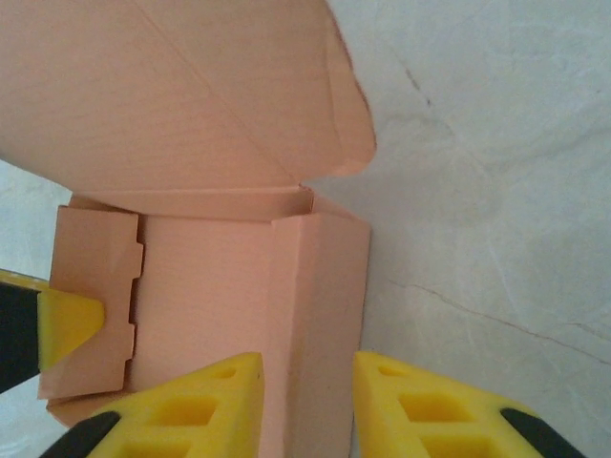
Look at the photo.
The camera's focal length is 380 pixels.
<question>At what distance from the camera does the spot at <264, 72> appear?</question>
<answer>about 6.6cm</answer>
<question>At what distance from the camera does the spot at <231, 104> appear?</question>
<answer>about 7.8cm</answer>
<question>At what distance from the camera does the spot at <48, 164> appear?</question>
<answer>about 15.5cm</answer>
<question>At what distance from the camera does the spot at <457, 151> appear?</question>
<answer>about 12.5cm</answer>
<question>At what distance from the camera does the spot at <282, 179> appear?</question>
<answer>about 10.8cm</answer>
